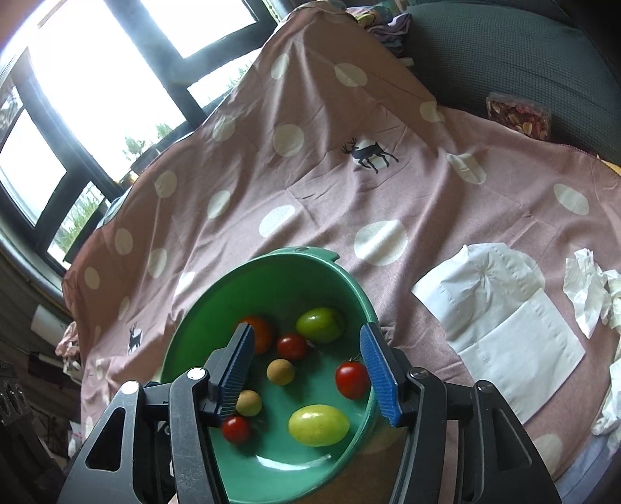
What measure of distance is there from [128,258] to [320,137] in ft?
1.815

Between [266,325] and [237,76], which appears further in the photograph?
[237,76]

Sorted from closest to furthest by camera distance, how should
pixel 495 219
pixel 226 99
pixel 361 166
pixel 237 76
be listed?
pixel 495 219 → pixel 361 166 → pixel 226 99 → pixel 237 76

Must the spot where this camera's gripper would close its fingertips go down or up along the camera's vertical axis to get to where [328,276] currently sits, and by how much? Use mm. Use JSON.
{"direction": "up", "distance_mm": 28}

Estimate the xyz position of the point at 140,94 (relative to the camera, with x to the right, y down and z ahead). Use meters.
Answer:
(-0.842, -0.853, 0.725)

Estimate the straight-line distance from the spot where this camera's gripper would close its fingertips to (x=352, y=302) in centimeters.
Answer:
5.3

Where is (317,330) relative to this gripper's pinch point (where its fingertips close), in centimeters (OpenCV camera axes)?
(0.6, 1.9, 7.0)

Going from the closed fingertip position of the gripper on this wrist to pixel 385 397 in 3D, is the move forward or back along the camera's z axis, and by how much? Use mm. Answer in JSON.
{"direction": "back", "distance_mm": 56}

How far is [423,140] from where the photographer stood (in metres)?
0.339

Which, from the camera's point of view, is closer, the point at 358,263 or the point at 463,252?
the point at 463,252

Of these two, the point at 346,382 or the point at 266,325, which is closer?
the point at 346,382

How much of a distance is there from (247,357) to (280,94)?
500 mm

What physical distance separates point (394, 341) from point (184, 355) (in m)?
0.200

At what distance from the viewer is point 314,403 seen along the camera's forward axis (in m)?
0.183

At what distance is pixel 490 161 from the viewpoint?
10.76 inches

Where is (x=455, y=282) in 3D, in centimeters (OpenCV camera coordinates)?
(12.3, 1.4, 17.5)

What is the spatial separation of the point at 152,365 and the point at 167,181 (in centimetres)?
42.0

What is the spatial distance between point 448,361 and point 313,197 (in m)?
0.306

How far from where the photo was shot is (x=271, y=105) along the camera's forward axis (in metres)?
0.424

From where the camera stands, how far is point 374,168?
0.351 meters

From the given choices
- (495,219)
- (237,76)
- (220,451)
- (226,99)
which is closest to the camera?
(220,451)

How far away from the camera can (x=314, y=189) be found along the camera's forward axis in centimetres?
38.5

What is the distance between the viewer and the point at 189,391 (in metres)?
0.065

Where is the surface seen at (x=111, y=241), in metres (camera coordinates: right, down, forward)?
(-0.534, -0.066, 0.481)

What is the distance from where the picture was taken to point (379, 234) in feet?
0.875

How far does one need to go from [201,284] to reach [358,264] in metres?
0.246

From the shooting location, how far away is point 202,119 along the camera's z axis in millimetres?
921
